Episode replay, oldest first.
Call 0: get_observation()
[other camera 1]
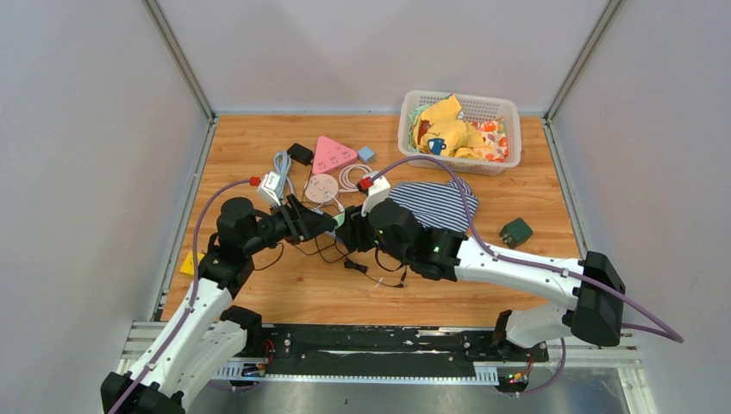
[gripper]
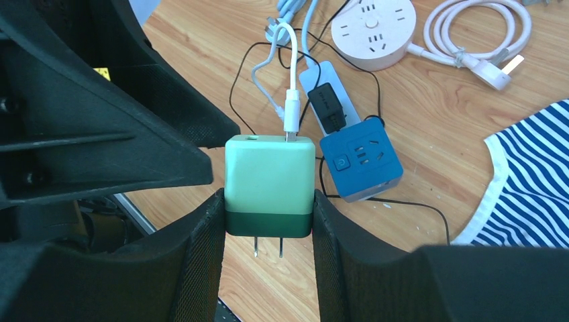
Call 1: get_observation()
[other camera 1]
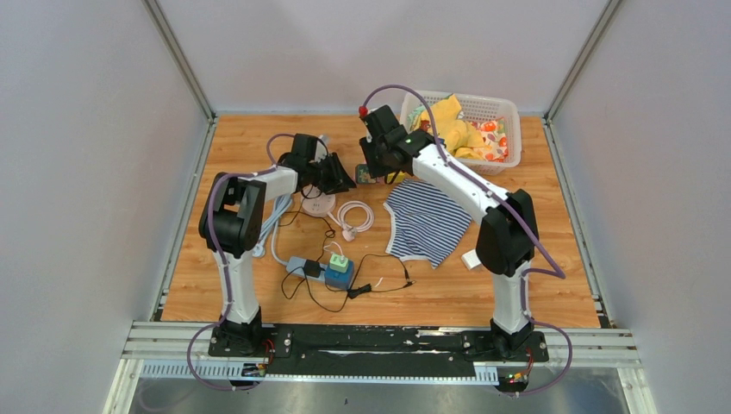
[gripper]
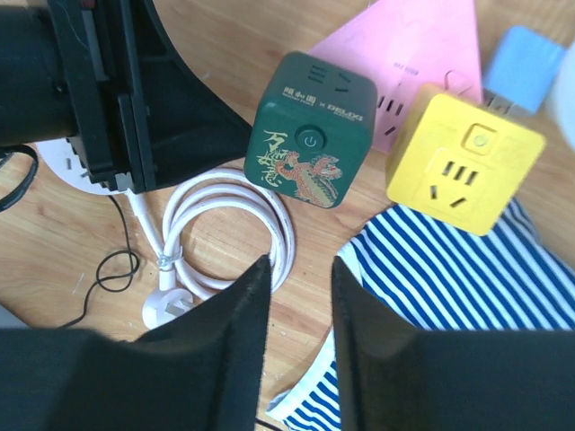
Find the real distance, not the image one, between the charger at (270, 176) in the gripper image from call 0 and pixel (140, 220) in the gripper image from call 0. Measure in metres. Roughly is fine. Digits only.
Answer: 0.36
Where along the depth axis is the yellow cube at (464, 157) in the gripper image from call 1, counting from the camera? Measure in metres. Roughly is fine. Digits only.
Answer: 0.18
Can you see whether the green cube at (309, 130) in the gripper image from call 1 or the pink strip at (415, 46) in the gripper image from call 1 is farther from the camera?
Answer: pink strip
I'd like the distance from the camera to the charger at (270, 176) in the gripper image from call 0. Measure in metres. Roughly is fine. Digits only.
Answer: 0.13
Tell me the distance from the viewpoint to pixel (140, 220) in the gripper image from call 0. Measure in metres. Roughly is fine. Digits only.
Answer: 0.42
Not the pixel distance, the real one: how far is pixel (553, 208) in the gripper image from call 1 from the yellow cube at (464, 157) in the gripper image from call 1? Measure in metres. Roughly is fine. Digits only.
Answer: 0.14
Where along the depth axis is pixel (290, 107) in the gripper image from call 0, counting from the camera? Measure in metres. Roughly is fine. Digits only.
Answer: 0.13
